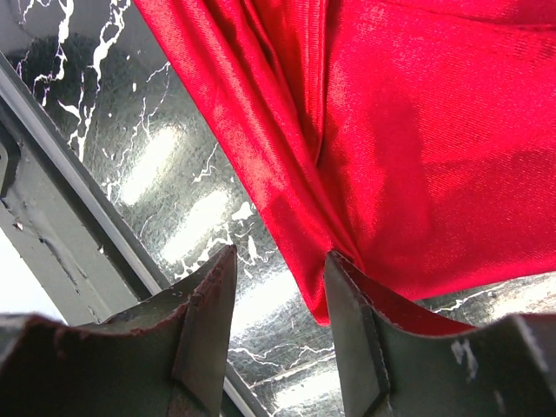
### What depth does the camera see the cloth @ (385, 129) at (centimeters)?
approximately 13 centimeters

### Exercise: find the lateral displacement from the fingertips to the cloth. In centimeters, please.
4 centimeters right

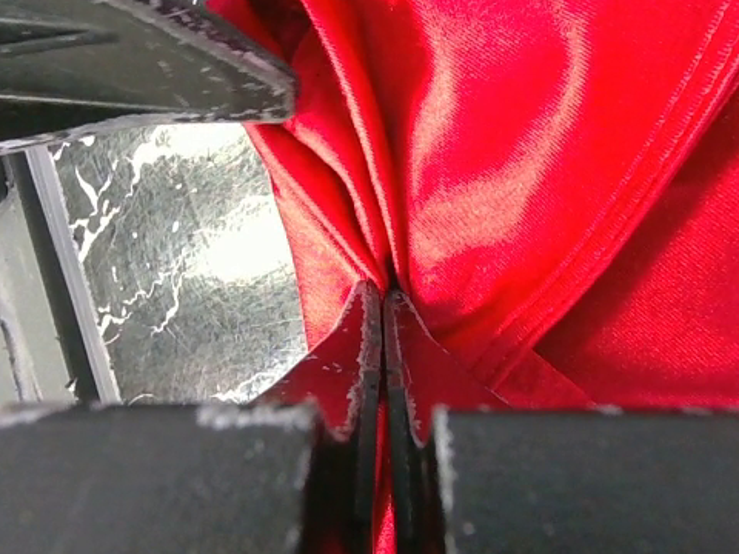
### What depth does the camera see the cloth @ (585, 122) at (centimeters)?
approximately 11 centimeters

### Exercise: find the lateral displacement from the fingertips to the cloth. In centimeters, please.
4 centimeters right

